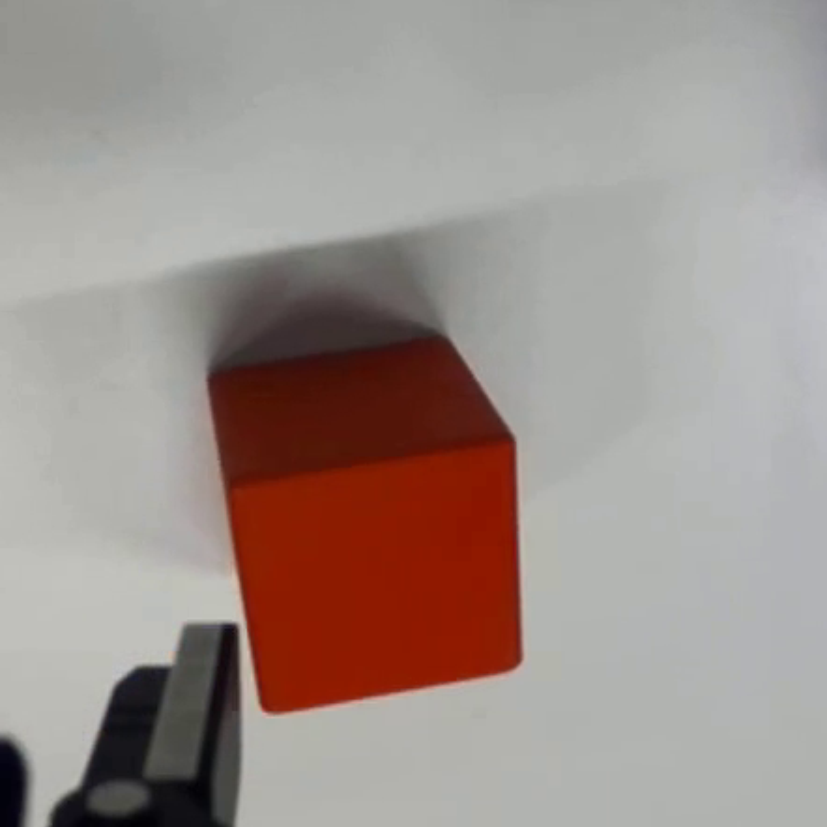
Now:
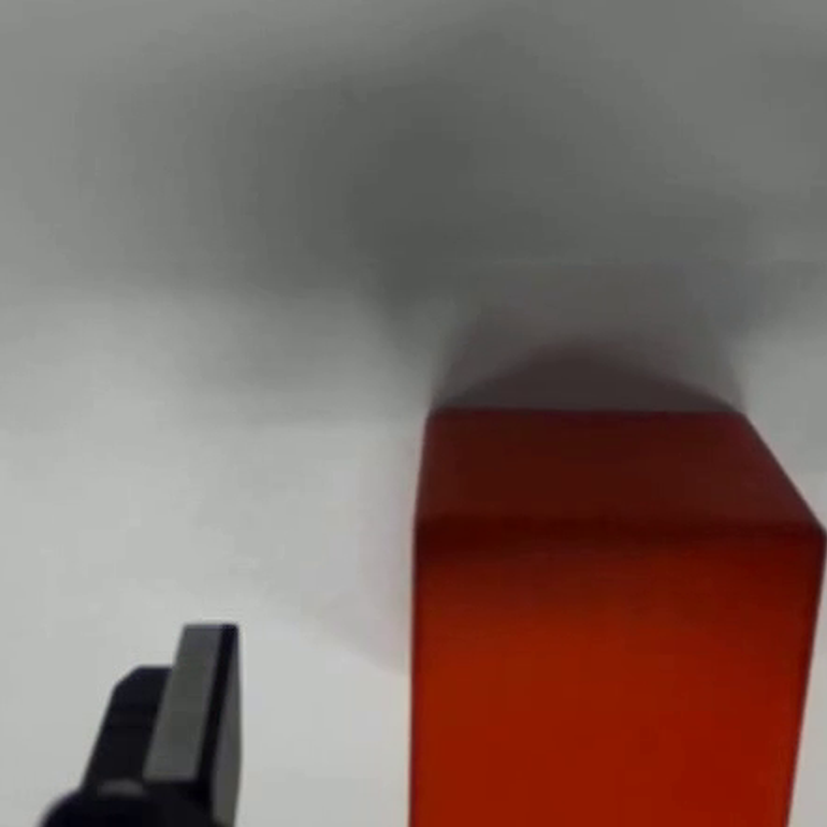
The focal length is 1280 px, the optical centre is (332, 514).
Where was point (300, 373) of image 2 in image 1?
[98, 360]
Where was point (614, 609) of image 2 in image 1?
[378, 516]
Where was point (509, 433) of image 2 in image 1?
[274, 383]
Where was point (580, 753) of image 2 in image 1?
[371, 619]
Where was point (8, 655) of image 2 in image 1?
out of view
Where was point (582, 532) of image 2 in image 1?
[346, 467]
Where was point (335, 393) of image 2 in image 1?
[130, 371]
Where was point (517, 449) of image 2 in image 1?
[284, 401]
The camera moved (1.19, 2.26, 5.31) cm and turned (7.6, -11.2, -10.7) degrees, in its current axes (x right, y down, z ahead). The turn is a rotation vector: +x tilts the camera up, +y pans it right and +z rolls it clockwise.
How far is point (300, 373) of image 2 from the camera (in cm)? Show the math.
Match in image 1: (98, 360)
Lens distortion: small
With the camera's turn undone = (98, 360) rotated by (-7.6, 11.2, 10.7) degrees = (367, 514)
Parallax in y = 514 - 373 = 141 px
Pixels from centre = 514 - 514 = 0 px
Depth = (focal length * move down - pixels from centre * move ahead) / parallax = (1280 * 2.26 - 0 * 5.31) / 141 = (2892.8 - 0) / 141 = 2892.8 / 141 = 20.5 cm
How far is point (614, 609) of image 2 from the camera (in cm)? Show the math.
Match in image 1: (378, 516)
Lens distortion: small
With the camera's turn undone = (378, 516) rotated by (-7.6, 11.2, 10.7) degrees = (617, 722)
Parallax in y = 722 - 609 = 113 px
Pixels from centre = 722 - 514 = 208 px
Depth = (focal length * move down - pixels from centre * move ahead) / parallax = (1280 * 2.26 - 208 * 5.31) / 113 = (2892.8 - 1104.48) / 113 = 1788.32 / 113 = 15.8 cm
